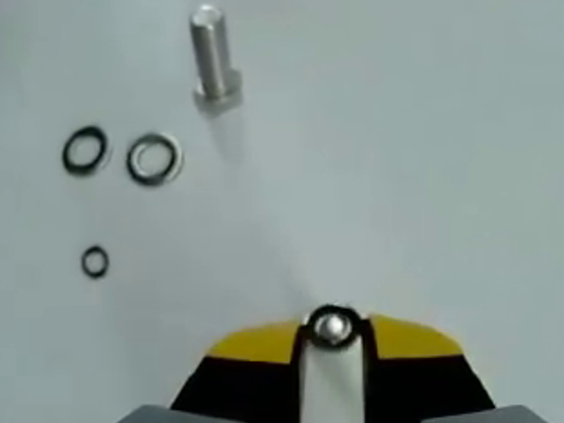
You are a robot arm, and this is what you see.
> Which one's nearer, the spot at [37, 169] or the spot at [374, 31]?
The closer one is the spot at [37, 169].
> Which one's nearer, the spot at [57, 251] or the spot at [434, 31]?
The closer one is the spot at [57, 251].
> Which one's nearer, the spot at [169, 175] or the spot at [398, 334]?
The closer one is the spot at [398, 334].
